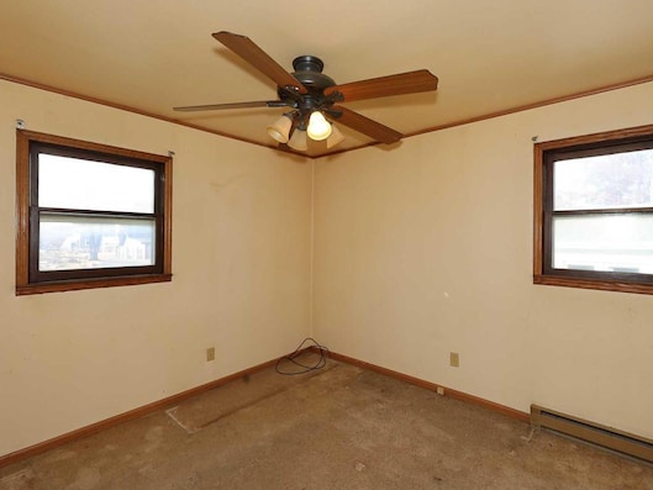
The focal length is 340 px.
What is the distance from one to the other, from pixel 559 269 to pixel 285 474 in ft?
7.66

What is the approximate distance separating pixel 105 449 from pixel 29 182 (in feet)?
6.02

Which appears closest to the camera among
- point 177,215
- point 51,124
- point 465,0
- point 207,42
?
point 465,0

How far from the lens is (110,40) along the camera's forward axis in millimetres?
1794

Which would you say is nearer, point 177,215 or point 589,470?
point 589,470

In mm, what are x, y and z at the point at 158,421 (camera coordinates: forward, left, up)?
(2681, 1274, -1351)

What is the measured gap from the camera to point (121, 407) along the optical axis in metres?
2.69

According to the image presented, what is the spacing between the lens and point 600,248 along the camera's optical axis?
2.23 metres

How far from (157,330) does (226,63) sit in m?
2.14

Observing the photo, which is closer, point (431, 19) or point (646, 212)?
point (431, 19)

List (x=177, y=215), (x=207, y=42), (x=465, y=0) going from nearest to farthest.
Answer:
(x=465, y=0) < (x=207, y=42) < (x=177, y=215)

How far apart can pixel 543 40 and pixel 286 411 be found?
9.91ft

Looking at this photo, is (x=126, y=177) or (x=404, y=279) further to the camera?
(x=404, y=279)

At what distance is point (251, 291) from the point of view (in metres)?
3.53

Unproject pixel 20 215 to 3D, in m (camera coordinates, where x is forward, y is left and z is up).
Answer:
(2.26, 1.94, 0.19)

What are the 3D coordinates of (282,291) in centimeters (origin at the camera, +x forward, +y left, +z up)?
(382, 48, -53)

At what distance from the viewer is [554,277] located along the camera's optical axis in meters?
2.37

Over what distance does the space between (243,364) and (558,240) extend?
9.99ft

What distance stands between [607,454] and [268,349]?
293 cm

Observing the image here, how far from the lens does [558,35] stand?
1.60m

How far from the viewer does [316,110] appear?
1.70 meters

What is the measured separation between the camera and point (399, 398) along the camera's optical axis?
295 centimetres

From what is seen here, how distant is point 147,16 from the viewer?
5.22 ft
